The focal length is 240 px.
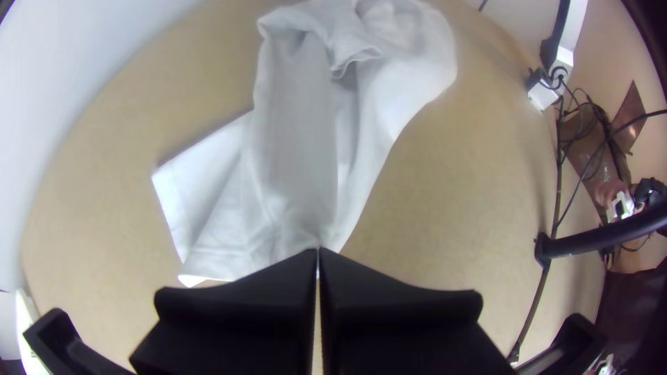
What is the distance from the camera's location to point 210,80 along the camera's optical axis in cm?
27.3

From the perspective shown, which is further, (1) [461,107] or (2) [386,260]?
(1) [461,107]

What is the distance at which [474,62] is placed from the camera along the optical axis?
32.6 cm

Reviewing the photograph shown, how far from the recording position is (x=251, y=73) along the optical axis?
27.8cm

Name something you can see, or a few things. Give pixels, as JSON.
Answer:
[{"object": "shirt", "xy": [296, 153]}]

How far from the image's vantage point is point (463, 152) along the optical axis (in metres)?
0.261

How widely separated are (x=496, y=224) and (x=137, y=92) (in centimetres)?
53.1

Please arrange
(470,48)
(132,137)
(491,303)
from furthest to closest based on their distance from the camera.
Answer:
(470,48) > (132,137) > (491,303)

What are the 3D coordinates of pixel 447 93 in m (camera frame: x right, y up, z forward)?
(0.191, 0.144, 0.290)

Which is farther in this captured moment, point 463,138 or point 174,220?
point 463,138

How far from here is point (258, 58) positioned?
0.286 m

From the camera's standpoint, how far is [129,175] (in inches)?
9.00

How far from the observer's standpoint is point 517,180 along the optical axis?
25.6 cm

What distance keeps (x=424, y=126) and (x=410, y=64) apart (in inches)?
3.08

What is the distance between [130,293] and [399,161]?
33.7 centimetres

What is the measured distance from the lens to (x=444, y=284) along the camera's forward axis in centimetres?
21.2

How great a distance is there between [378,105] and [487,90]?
0.253 meters

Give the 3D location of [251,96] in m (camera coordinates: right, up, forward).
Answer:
(-0.079, 0.116, 0.266)
